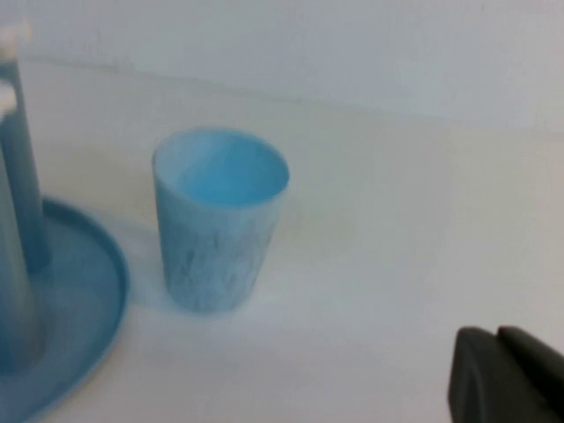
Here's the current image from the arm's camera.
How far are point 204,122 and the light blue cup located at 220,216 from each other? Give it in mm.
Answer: 266
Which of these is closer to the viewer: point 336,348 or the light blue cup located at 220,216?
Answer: light blue cup located at 220,216
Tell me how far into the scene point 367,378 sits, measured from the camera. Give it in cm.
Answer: 31.7
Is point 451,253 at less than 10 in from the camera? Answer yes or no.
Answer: No.
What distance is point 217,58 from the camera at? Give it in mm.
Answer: 561
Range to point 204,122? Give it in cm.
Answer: 51.7
